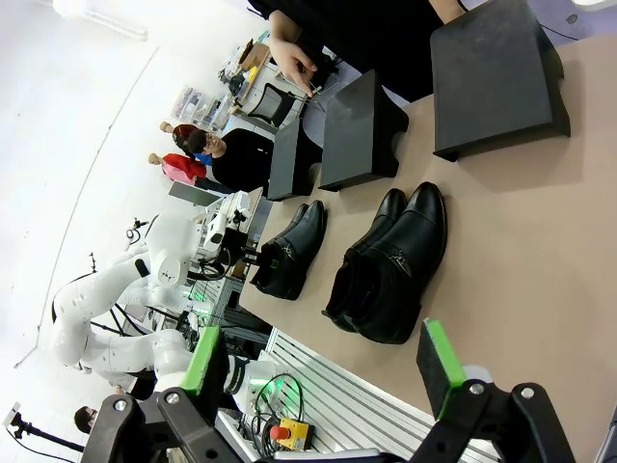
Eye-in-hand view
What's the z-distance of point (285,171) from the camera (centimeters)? 110.4 centimeters
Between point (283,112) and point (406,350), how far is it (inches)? 176.8 inches
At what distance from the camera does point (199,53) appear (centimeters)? 540.1 centimeters
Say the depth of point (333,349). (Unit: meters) 0.679 meters
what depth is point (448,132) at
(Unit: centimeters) 50.7 centimeters
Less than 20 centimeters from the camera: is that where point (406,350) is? no
